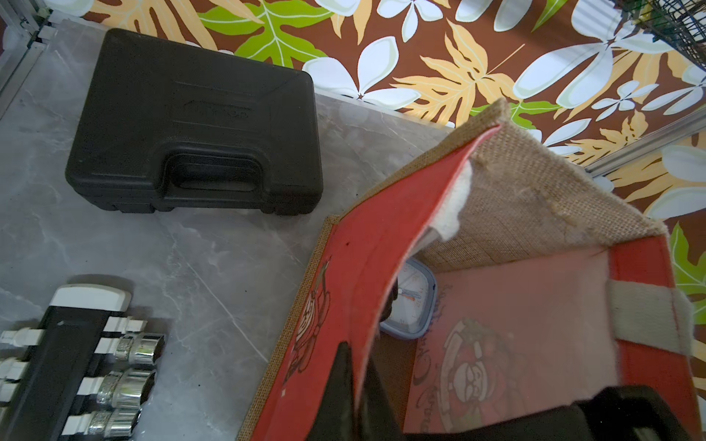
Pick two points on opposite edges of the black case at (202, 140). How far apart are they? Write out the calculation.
Actual size ≈ 18.6 cm
Edge pixels: (188, 206), (223, 53)
Apparent size = sqrt((223 - 188)^2 + (206 - 53)^2) = 157 px
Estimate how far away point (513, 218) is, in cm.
19.8
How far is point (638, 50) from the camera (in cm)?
42.0
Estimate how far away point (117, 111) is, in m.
0.240
